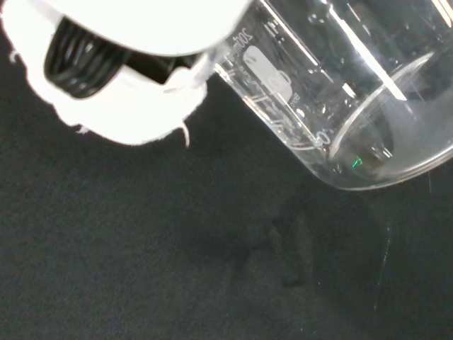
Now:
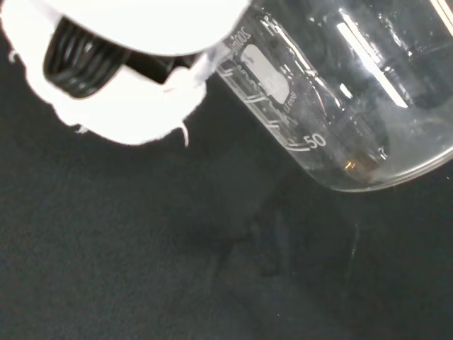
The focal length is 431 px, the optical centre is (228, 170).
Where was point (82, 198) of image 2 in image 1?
[83, 203]
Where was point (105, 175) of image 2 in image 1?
[108, 177]
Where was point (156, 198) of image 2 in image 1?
[164, 202]
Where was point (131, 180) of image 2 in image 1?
[136, 183]
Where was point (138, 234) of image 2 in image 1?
[145, 242]
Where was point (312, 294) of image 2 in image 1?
[339, 306]
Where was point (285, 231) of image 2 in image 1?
[308, 237]
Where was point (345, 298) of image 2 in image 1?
[375, 311]
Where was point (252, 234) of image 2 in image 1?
[271, 240]
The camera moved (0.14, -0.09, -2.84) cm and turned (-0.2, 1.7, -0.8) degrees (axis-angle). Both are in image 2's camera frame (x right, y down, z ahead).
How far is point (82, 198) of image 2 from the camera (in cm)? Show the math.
Same point in image 1: (83, 203)
Lens distortion: small
Without the rotation = (83, 203) rotated by (0.2, -1.7, 0.8) degrees = (68, 200)
Disparity in x = 68 - 82 = -14 px
Pixels from centre = 68 - 228 = -160 px
Depth = (focal length * move right - pixels from centre * move ahead) / disparity = (431 * 0.14 - (-160) * (-2.84)) / (-14) = (60.34 - 454.4) / (-14) = -394.06 / (-14) = 28.1 cm
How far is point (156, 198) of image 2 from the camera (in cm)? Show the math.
Same point in image 1: (164, 202)
Lens distortion: small
Without the rotation = (164, 202) rotated by (0.2, -1.7, 0.8) degrees = (150, 200)
Disparity in x = 150 - 156 = -6 px, too small to triangulate
Estimated depth ~ 28.2 cm
